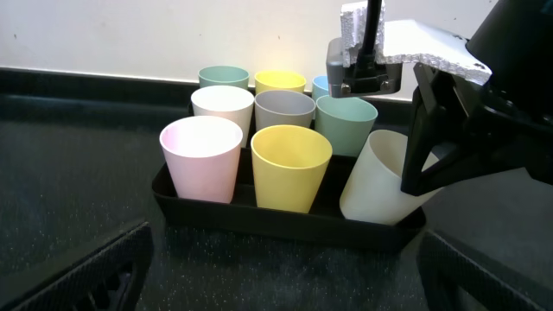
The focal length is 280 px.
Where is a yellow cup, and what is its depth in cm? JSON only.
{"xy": [290, 148], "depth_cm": 29.3}
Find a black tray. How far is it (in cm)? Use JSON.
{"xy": [321, 225], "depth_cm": 25.3}
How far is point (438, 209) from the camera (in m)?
0.328
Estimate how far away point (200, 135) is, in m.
0.293
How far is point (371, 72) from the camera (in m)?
0.144
